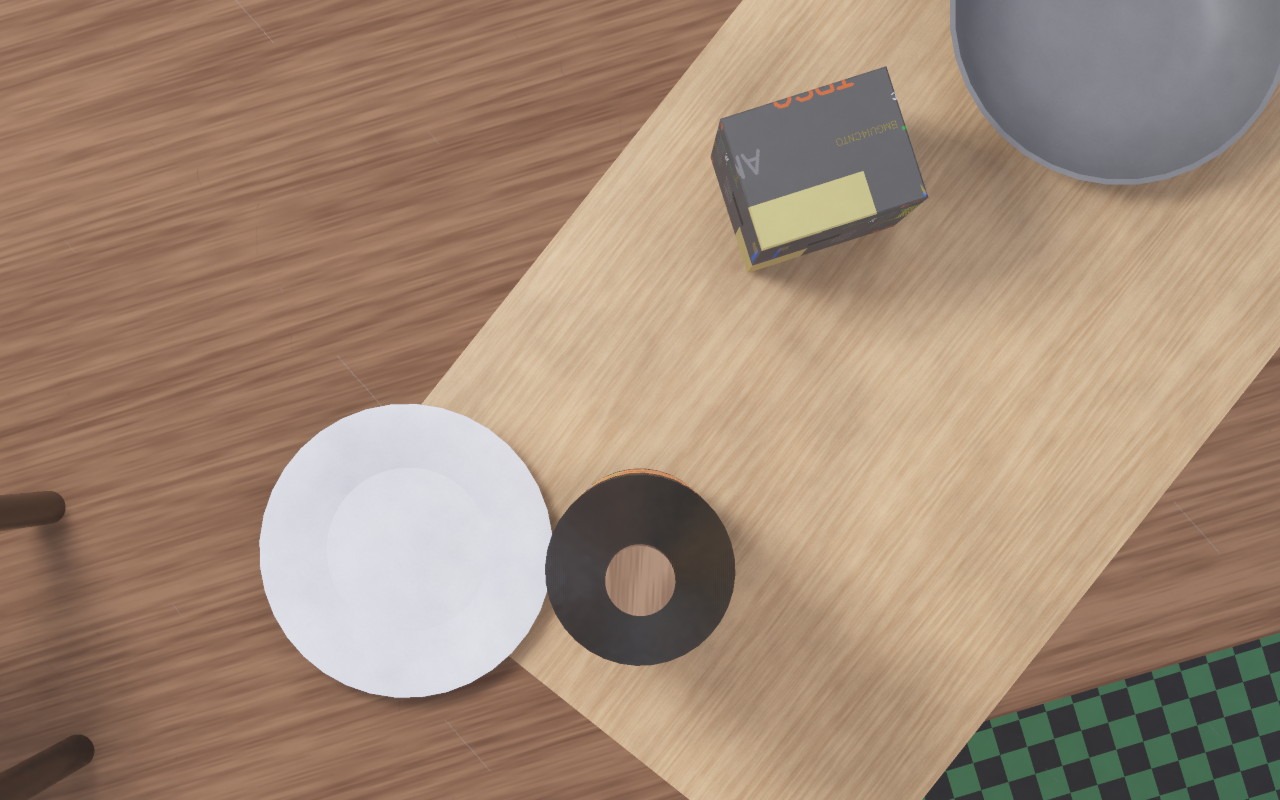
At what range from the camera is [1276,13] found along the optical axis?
127.8 centimetres

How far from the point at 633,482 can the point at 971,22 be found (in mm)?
379

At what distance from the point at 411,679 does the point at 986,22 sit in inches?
19.10

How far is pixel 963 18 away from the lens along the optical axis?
1282 mm

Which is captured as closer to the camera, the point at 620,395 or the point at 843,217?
the point at 843,217

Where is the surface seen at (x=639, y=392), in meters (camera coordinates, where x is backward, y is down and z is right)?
(-1.309, -0.004, 0.000)

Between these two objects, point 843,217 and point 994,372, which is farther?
point 994,372

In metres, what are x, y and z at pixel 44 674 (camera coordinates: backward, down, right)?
(-1.307, 0.154, -0.334)

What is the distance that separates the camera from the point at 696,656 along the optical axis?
1.307m

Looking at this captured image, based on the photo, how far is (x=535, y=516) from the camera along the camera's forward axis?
4.241 ft

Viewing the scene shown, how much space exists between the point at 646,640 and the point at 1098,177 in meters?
0.402

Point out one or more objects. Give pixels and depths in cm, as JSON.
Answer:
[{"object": "plate", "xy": [405, 550], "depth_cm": 130.4}, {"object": "bottle", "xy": [640, 568], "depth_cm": 99.7}]

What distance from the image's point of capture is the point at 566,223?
131.1cm

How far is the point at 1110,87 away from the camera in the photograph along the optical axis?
1.308m

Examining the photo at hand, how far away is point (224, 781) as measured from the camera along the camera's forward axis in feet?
4.286

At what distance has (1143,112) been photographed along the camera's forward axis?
1.306 meters

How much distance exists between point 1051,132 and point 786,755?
37.8 centimetres
